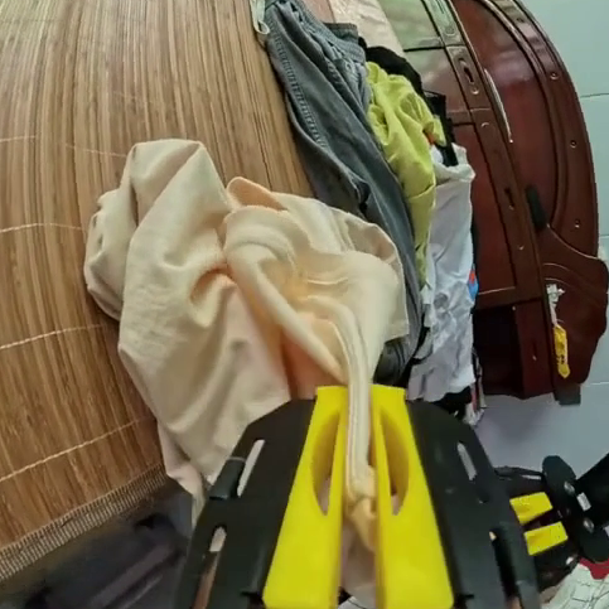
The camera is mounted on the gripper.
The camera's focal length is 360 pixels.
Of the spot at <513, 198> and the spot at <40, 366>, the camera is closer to the spot at <40, 366>.
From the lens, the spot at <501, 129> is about 48.2 inches away.
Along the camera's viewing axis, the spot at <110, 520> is 7.8 inches out.
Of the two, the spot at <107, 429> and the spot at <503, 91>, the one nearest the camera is the spot at <107, 429>.
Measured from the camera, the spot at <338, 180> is 22.1 inches away.
